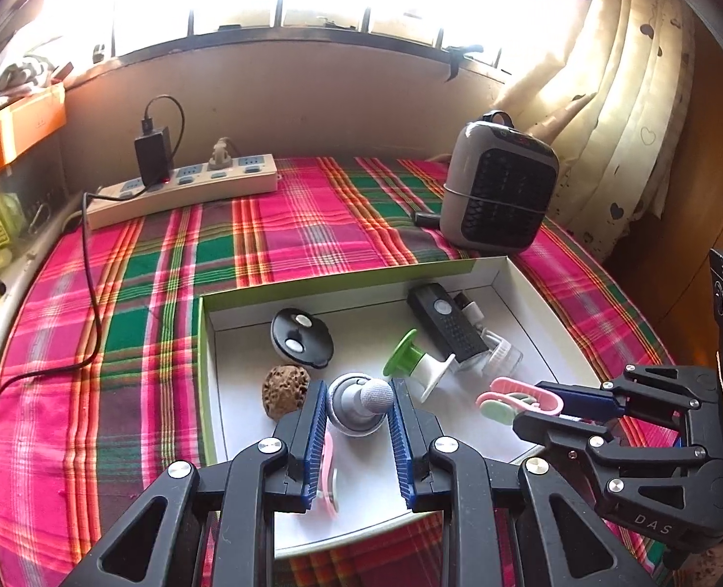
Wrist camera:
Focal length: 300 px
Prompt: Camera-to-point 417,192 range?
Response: ~39.1 cm

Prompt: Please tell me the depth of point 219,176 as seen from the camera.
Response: ~30.5 cm

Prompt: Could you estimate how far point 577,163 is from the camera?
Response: ~55.0 cm

